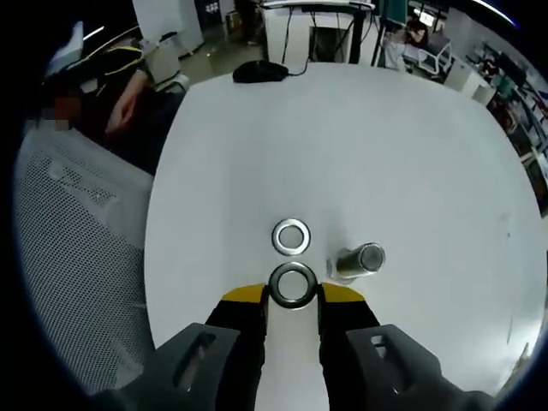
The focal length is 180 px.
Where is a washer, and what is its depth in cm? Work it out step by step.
Location: (286, 223)
Opposite edges: (272, 237), (310, 237)
Span in pixels = 310 - 272 = 38 px
True span ≈ 3.6 cm
Depth = focal length × true span / span in pixels = 180 × 3.6 / 38 = 17.1 cm
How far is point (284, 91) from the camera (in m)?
0.27
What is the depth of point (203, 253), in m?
0.17
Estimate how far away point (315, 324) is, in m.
0.14
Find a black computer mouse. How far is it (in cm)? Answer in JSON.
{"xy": [261, 70], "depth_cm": 27.5}
